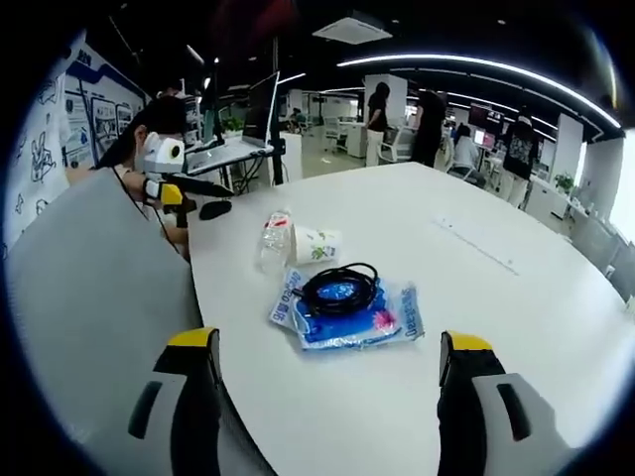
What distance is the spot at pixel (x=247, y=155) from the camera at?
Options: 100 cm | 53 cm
53 cm
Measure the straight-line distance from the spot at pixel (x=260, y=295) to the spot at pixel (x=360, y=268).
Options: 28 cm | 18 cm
18 cm
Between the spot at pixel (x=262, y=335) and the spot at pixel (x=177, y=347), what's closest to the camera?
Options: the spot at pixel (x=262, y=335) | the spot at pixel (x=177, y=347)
the spot at pixel (x=177, y=347)
